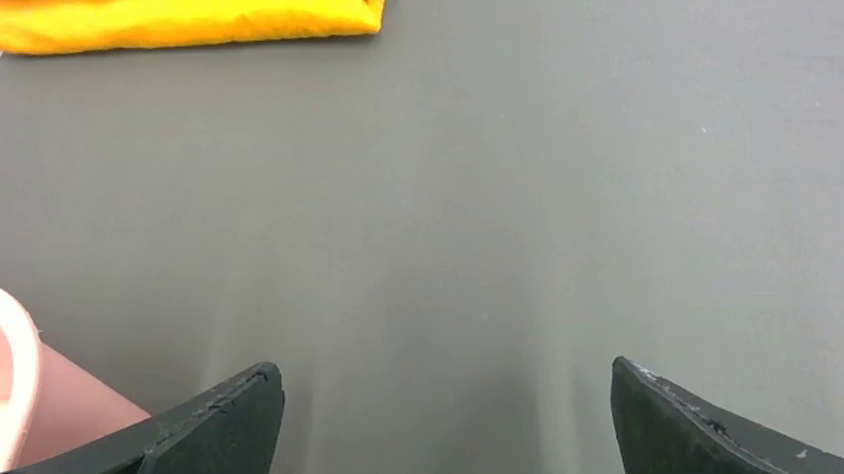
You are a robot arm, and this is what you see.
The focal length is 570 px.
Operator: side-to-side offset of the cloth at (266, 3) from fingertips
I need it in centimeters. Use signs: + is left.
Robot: +7.7
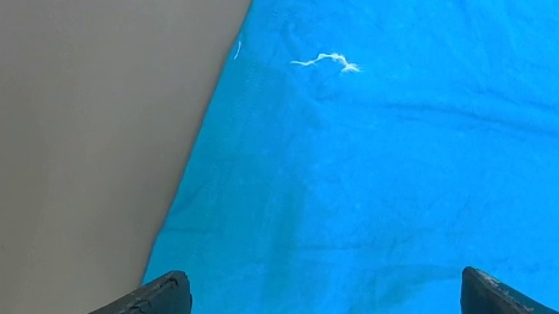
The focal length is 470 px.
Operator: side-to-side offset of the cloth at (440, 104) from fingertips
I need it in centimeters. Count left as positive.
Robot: -6.5
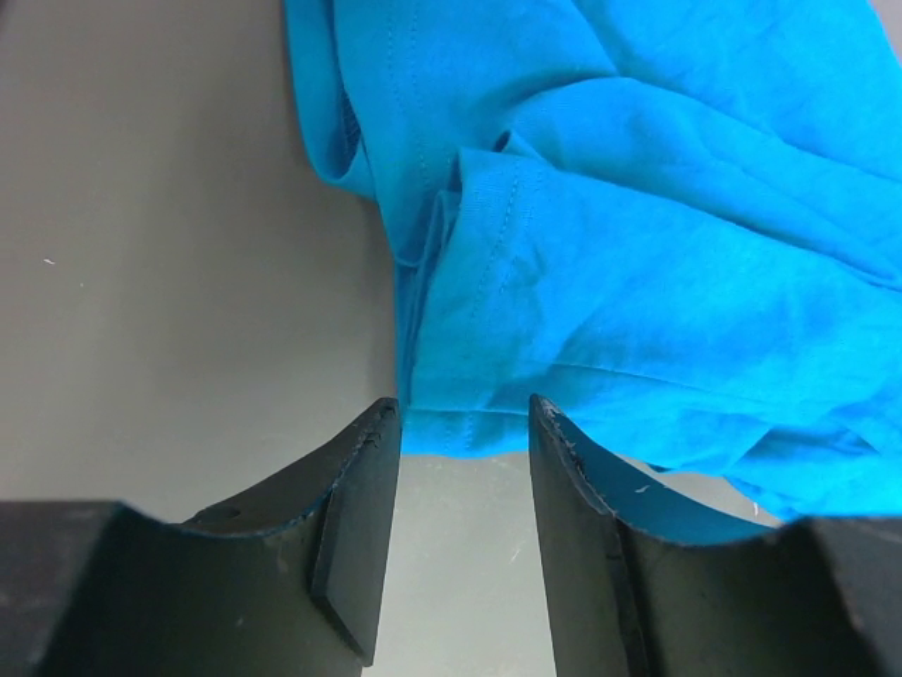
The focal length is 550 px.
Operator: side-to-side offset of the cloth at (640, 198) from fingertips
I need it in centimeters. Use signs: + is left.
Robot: -4.6
